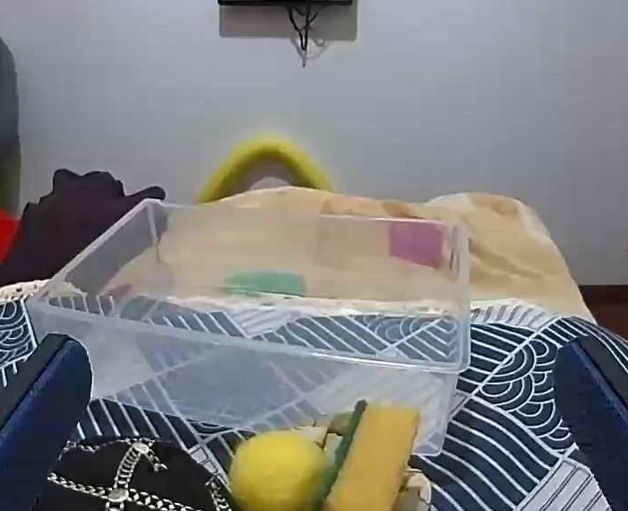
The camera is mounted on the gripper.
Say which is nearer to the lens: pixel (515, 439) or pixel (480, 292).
Pixel (515, 439)
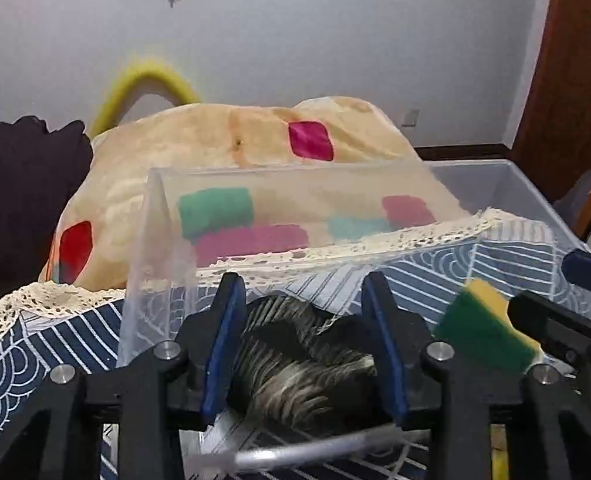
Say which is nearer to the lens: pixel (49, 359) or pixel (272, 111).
Pixel (49, 359)
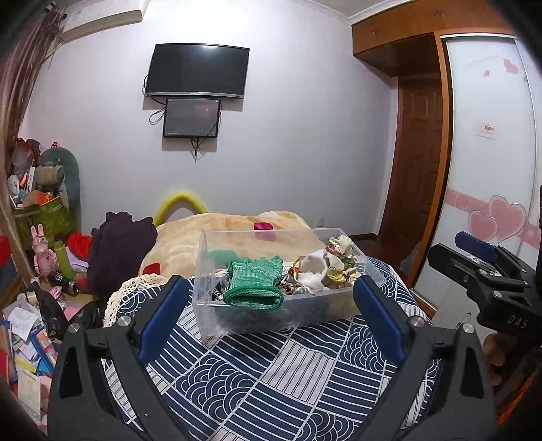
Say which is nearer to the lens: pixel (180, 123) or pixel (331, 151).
Pixel (180, 123)
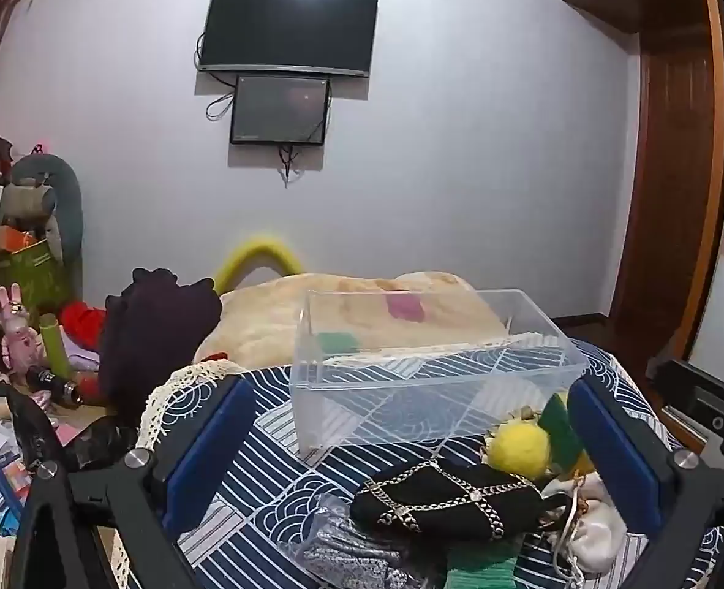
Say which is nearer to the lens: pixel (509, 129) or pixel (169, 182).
Pixel (169, 182)
